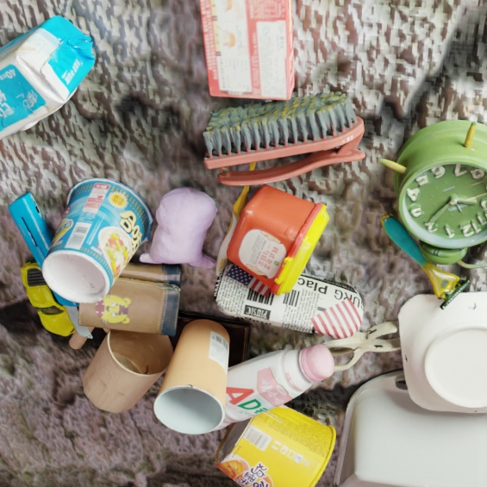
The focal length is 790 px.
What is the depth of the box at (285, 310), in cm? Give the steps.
Edge pixels: (215, 285), (363, 315)
Actual span across the line of sight ≈ 16.4 cm
Span in the image = √((363 − 215)² + (315 − 285)²) = 151 px
Distance from the camera = focal length × actual span / span in the image = 790 × 16.4 / 151 = 85.8 cm
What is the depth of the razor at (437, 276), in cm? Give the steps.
Edge pixels: (383, 217), (466, 287)
Actual span across the line of sight ≈ 11.2 cm
Span in the image = √((466 − 383)² + (287 − 217)²) = 109 px
Distance from the camera = focal length × actual span / span in the image = 790 × 11.2 / 109 = 81.2 cm
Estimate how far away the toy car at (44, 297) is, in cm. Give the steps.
Edge pixels: (25, 262), (66, 337)
Actual span across the line of sight ≈ 10.2 cm
Span in the image = √((66 − 25)² + (337 − 262)²) = 85 px
Distance from the camera = focal length × actual span / span in the image = 790 × 10.2 / 85 = 94.8 cm
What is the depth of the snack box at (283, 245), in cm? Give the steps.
Edge pixels: (317, 203), (271, 293)
Actual span across the line of sight ≈ 10.3 cm
Span in the image = √((317 − 271)² + (293 − 203)²) = 101 px
Distance from the camera = focal length × actual span / span in the image = 790 × 10.3 / 101 = 80.6 cm
